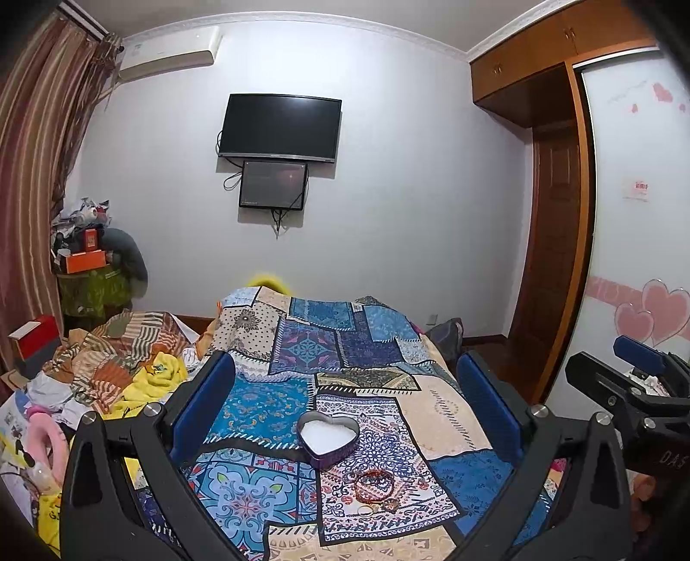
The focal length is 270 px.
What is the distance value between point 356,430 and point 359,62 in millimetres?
2066

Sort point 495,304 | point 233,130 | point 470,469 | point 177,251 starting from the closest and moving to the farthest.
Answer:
point 470,469
point 233,130
point 177,251
point 495,304

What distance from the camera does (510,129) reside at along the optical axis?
1.742 m

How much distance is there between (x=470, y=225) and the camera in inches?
73.12

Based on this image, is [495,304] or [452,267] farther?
[495,304]

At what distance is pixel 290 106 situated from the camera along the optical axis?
1.379 m

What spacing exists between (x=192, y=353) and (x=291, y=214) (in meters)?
1.080

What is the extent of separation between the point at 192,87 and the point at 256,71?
47.0 centimetres

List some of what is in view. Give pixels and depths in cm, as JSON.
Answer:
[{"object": "patchwork quilt", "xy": [449, 414], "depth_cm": 47.2}, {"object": "heart-shaped tin", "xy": [328, 436], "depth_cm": 36.8}]

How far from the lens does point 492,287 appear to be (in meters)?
2.034

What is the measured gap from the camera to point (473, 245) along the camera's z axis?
190.2 centimetres

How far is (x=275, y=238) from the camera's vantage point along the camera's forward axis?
1625 mm

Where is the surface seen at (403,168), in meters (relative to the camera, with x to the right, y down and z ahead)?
(0.394, -0.745, 1.668)

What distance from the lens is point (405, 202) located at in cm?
172.3

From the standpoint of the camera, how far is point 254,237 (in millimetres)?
1595

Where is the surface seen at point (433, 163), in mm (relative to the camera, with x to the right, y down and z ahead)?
(622, -817, 1694)

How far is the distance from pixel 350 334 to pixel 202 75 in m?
1.942

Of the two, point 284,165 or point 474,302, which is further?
point 474,302
